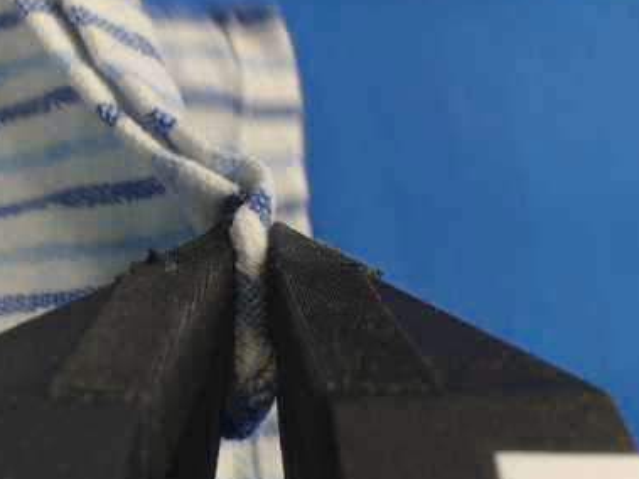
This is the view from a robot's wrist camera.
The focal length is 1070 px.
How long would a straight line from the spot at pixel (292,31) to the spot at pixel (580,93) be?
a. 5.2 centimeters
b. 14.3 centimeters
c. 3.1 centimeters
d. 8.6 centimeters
d
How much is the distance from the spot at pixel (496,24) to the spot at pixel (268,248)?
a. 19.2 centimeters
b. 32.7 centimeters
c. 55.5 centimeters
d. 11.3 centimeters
a
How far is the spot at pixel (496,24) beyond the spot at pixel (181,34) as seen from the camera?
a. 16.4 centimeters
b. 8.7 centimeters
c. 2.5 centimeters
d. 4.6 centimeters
d
